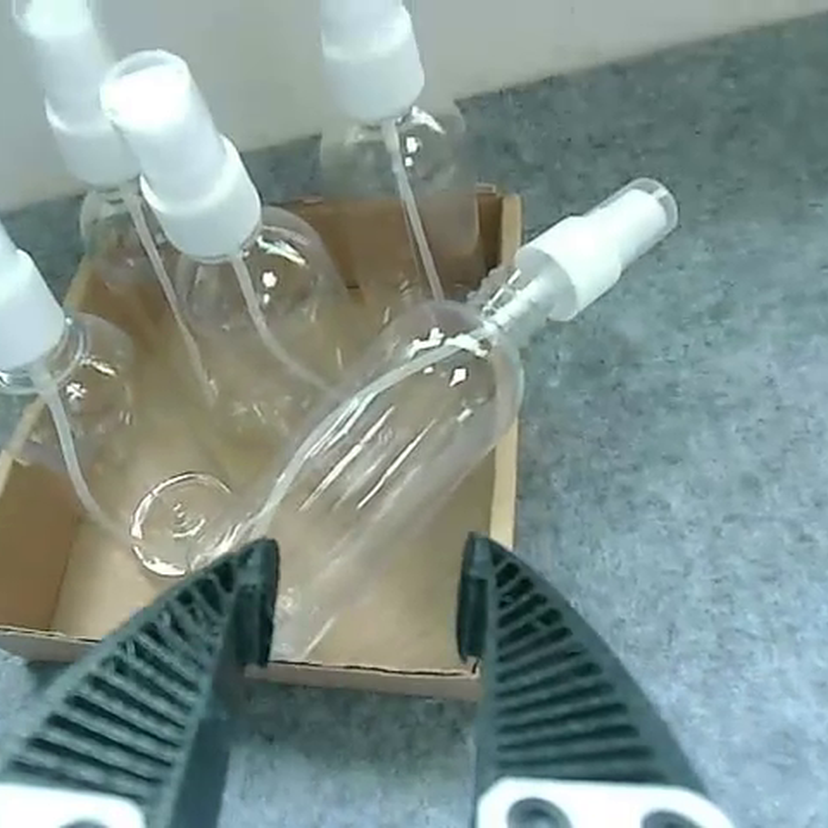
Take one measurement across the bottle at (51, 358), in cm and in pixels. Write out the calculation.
True size ≈ 2.9 cm
Edges: (5, 395), (100, 320)
Size in pixels = sqrt((100 - 5)^2 + (395 - 320)^2) = 121 px
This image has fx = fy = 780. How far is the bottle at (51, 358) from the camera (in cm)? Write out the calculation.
Depth = focal length * true size / size in pixels = 780 * 2.9 / 121 = 18.7 cm
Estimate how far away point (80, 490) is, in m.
0.22
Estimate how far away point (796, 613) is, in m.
0.21
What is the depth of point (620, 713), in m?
0.09
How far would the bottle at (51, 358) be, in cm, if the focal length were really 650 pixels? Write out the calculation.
Depth = focal length * true size / size in pixels = 650 * 2.9 / 121 = 15.6 cm
